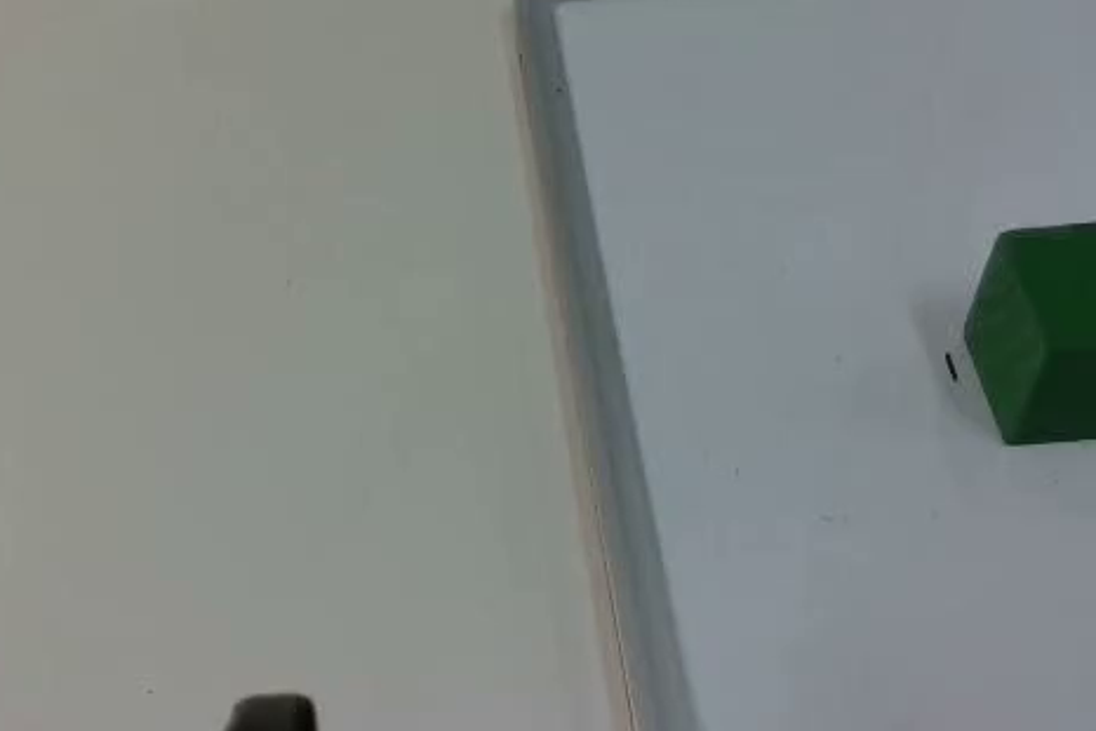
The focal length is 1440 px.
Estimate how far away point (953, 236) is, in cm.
52.2
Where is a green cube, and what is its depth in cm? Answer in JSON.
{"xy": [1031, 327], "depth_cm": 43.1}
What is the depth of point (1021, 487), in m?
0.451
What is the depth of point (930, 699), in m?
0.408
